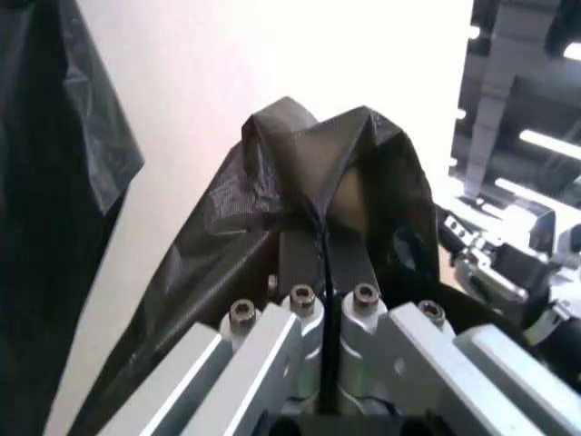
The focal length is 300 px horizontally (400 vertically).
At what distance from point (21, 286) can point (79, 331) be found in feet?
0.472

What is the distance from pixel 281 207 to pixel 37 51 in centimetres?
22.2

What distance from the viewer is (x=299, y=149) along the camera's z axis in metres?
0.133

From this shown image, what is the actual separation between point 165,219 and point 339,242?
37.2cm

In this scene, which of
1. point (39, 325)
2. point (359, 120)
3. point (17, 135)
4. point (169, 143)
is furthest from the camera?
point (169, 143)

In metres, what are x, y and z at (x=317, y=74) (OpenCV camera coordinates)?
(0.061, -0.231, 0.617)

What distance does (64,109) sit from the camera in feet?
0.788

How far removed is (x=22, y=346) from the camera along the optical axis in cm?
26.6

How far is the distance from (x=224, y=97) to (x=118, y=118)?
19.0 cm

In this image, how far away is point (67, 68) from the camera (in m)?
0.237

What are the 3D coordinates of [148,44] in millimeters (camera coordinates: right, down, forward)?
(-160, -152, 335)

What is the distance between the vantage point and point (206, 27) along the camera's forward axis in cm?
38.5

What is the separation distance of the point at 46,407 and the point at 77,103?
23.4cm

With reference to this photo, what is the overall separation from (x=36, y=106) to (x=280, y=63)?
379 millimetres

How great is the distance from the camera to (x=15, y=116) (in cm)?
21.6

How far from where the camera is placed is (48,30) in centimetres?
22.2

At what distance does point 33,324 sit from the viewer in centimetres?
26.7

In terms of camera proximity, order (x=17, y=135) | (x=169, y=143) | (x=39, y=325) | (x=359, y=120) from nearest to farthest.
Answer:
(x=359, y=120)
(x=17, y=135)
(x=39, y=325)
(x=169, y=143)

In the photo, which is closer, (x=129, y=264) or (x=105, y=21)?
(x=105, y=21)

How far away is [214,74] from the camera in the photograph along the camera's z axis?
0.419m

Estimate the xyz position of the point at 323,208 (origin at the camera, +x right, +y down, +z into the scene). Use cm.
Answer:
(1.4, -0.4, 11.7)

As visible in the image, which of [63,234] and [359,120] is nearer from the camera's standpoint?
[359,120]
